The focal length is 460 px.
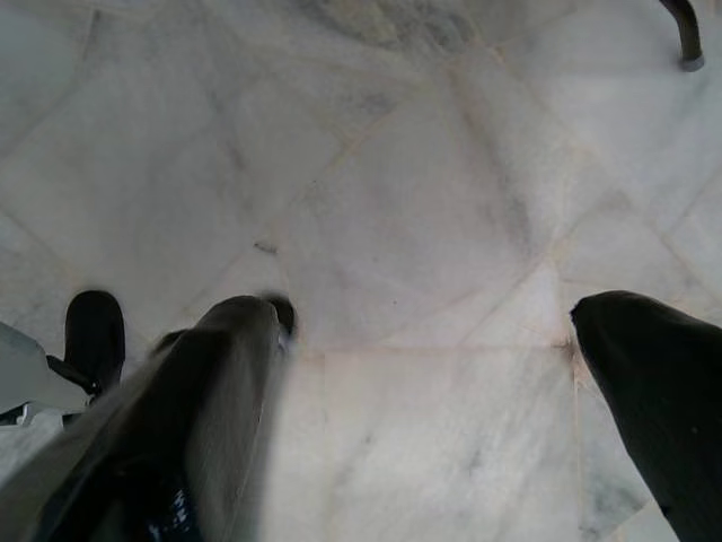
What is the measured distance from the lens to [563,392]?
0.661 metres

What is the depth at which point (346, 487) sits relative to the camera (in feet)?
2.092

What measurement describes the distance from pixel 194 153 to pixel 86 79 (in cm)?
17.0

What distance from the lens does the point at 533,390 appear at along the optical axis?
65.7cm

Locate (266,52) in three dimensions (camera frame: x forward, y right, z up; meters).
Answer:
(0.614, -0.131, 0.291)

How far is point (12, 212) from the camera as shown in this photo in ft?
1.941

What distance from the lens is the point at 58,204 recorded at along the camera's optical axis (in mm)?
595

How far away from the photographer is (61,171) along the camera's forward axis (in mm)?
594

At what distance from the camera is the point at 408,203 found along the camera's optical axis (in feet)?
2.092

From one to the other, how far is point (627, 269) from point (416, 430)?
393 millimetres

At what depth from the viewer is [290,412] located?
2.057 ft

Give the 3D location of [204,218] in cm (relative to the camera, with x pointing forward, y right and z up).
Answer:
(61.1, -21.4, 6.4)

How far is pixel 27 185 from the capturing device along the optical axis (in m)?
0.591

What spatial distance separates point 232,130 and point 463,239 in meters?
0.354

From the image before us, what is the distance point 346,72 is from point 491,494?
0.634 meters

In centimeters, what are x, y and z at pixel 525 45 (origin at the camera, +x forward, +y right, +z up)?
(65.1, 23.5, 31.8)

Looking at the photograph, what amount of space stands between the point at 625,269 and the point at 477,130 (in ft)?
0.992

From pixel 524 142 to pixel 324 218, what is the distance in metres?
0.308
